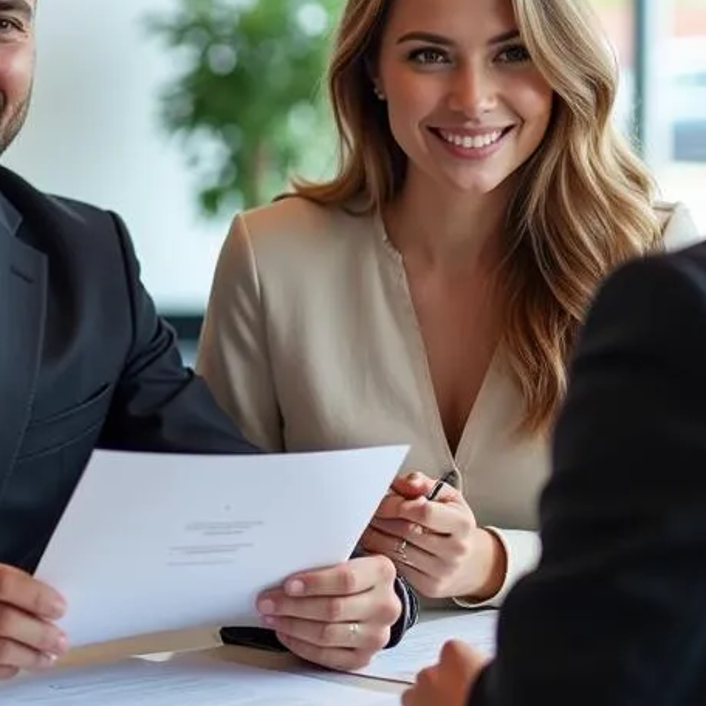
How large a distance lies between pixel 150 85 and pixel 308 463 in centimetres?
734

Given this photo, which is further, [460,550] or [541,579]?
[460,550]

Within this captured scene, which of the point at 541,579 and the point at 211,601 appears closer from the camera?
the point at 541,579

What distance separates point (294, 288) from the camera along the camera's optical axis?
9.54 feet

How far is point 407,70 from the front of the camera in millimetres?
2874

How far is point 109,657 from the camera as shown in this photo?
209cm

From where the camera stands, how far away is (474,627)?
2.27 meters

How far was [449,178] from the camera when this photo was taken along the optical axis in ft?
9.39

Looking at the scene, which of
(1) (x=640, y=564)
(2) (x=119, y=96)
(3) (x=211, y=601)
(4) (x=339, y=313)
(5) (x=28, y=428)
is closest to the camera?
(1) (x=640, y=564)

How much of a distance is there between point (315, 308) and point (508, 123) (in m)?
0.34

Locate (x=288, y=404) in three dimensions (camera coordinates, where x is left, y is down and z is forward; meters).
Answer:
(0.08, 0.07, 2.91)

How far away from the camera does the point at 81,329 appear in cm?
250

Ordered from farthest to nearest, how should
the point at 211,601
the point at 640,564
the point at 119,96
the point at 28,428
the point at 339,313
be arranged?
1. the point at 119,96
2. the point at 339,313
3. the point at 28,428
4. the point at 211,601
5. the point at 640,564

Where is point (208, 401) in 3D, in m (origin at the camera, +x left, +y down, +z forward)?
(0.17, 0.06, 2.64)

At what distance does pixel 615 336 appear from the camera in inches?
48.5

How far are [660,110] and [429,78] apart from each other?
18.6 ft

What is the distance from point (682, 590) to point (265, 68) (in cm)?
734

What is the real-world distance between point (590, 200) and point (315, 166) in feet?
19.3

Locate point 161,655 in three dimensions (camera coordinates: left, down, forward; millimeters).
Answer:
(175, 277, 2109)

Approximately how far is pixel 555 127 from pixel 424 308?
0.29m

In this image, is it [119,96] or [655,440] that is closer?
[655,440]

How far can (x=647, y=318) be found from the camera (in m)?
1.21

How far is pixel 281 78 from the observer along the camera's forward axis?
27.6 ft
